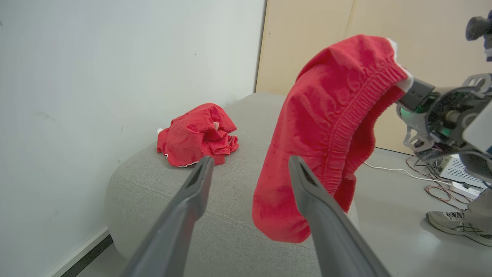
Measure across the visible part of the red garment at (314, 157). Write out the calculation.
Real size ~ 22.9 cm
Edges: (273, 239), (376, 36)
Apparent size = sqrt((376 - 273)**2 + (239 - 36)**2) = 228 px
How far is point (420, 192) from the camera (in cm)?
101.7
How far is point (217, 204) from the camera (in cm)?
34.9
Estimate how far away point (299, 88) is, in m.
0.18
